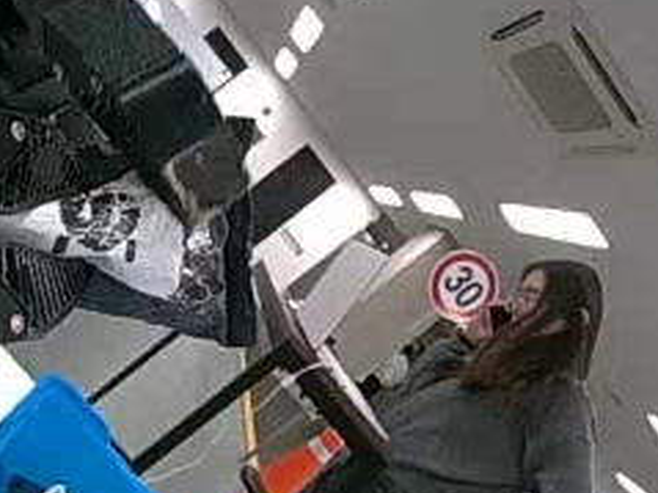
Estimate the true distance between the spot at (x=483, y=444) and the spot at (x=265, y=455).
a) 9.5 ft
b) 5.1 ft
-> a)
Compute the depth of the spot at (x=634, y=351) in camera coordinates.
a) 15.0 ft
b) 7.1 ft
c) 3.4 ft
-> a)
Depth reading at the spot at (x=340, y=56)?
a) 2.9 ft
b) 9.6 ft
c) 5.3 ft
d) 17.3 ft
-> d)
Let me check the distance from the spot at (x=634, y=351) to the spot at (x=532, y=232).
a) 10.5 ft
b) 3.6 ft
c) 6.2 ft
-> b)
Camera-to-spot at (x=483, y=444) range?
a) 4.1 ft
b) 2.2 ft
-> a)
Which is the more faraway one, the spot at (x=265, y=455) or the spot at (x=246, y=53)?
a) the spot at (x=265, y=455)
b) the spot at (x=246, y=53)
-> b)
